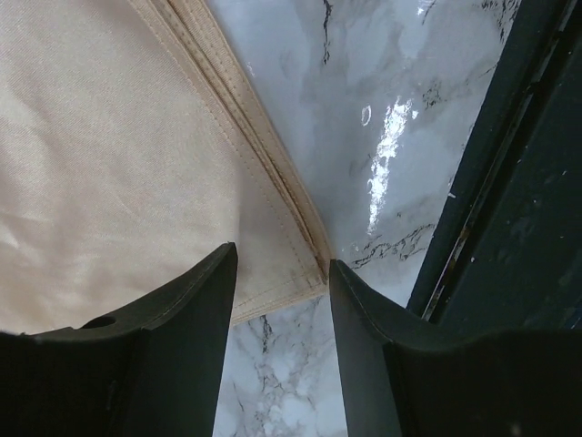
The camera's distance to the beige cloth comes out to 147 mm.
